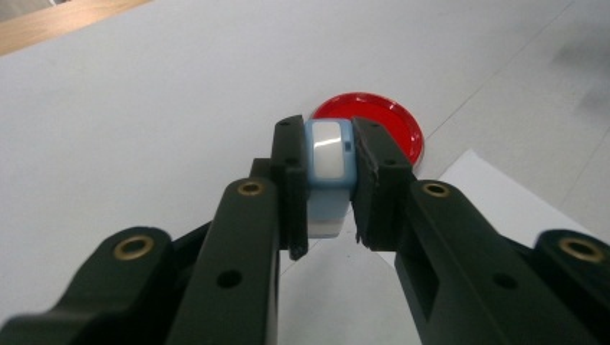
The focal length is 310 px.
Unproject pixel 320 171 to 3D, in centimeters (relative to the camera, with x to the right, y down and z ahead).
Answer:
(0.5, 0.0, 10.1)

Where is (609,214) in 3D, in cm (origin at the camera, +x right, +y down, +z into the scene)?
(19.4, 2.7, 19.9)

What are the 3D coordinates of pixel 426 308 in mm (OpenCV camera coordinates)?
(28, 31, 72)

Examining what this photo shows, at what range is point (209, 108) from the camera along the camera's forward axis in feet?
0.771

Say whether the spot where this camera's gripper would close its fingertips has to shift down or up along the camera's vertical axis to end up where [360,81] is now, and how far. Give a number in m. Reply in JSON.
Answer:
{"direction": "up", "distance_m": 0.071}

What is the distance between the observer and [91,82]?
0.246m

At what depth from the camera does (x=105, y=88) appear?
0.795 feet

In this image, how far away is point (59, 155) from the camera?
206 millimetres

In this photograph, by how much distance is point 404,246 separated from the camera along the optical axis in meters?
0.085

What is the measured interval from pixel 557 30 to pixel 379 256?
0.320 metres

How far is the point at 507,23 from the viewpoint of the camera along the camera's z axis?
0.320 meters

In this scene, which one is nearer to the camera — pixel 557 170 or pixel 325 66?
pixel 557 170

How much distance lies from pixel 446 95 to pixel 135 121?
0.241m

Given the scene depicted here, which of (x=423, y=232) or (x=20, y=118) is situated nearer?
(x=423, y=232)

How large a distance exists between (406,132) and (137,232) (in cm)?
18.5

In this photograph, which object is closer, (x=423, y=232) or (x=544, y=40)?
(x=423, y=232)

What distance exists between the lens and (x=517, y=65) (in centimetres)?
28.2

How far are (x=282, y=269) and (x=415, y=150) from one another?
0.370 ft

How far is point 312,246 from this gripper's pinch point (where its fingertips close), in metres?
0.086

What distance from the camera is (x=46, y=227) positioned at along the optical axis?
7.03 inches

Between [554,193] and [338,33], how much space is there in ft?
0.712

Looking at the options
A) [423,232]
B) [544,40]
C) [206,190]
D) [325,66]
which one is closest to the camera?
[423,232]

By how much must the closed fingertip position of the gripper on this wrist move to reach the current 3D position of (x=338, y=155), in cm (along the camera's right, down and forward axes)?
(0.6, -0.1, -0.4)

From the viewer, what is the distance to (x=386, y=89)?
25.4 cm

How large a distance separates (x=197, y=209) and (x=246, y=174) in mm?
37

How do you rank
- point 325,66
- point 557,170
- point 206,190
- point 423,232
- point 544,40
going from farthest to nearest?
point 544,40, point 325,66, point 557,170, point 206,190, point 423,232

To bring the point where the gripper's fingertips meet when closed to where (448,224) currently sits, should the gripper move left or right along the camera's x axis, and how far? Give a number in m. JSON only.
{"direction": "right", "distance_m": 0.026}
